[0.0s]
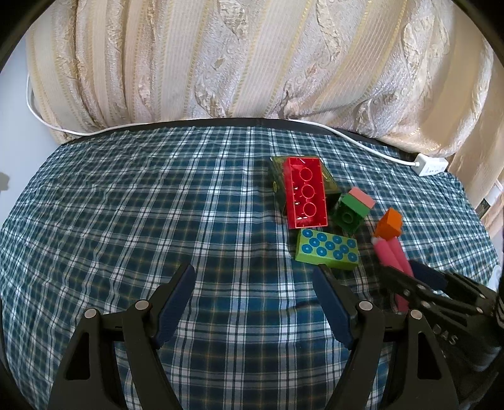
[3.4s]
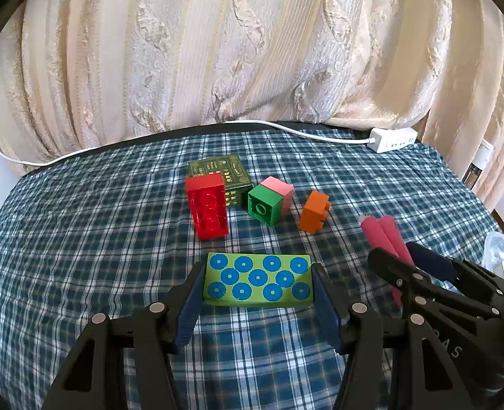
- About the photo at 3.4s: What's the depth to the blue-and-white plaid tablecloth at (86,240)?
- Somewhere near 20 cm.
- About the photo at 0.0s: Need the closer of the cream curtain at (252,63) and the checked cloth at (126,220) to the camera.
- The checked cloth sits closer.
